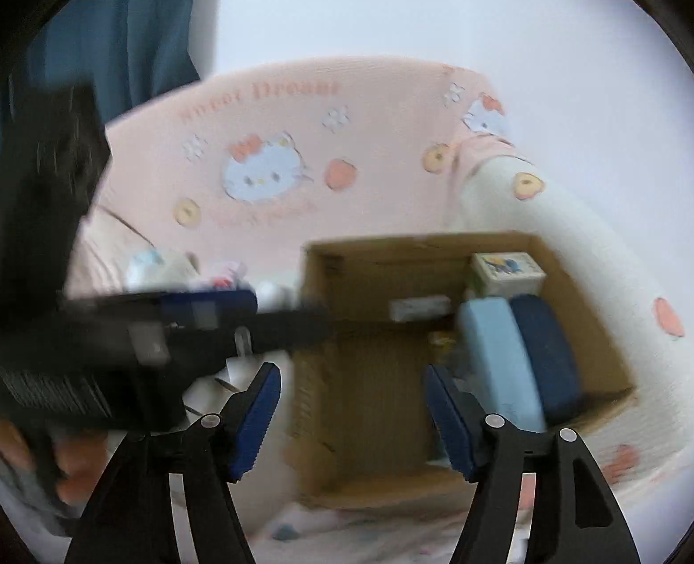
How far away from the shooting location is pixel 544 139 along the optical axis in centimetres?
35.9

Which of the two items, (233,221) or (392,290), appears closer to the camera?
(392,290)

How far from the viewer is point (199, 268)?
58.1 cm

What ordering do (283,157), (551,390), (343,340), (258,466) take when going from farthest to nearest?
(283,157) → (343,340) → (258,466) → (551,390)

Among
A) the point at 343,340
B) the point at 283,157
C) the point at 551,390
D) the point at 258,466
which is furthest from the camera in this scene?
the point at 283,157

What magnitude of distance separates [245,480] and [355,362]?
0.24m

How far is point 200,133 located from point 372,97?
37.0cm

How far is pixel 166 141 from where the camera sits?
1.490 feet

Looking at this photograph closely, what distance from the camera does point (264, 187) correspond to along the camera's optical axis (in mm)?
553

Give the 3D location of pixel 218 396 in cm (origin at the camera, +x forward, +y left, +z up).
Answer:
(35.8, 19.6, -17.2)

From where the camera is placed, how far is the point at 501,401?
22.0 cm

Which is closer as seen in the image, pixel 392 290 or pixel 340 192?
pixel 392 290

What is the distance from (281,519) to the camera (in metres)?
0.22

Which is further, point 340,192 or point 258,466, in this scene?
point 340,192

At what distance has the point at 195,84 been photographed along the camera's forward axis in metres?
0.41

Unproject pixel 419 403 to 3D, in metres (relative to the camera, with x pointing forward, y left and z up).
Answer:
(0.341, -0.100, -0.167)

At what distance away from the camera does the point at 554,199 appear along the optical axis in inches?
11.65

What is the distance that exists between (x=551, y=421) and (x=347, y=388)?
0.887ft

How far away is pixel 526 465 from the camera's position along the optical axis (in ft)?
0.19

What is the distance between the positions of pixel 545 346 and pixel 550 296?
69 millimetres

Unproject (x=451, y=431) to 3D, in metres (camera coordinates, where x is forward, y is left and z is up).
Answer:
(0.080, -0.036, -0.052)

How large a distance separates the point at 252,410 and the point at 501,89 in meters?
0.69

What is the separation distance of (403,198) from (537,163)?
0.30 metres
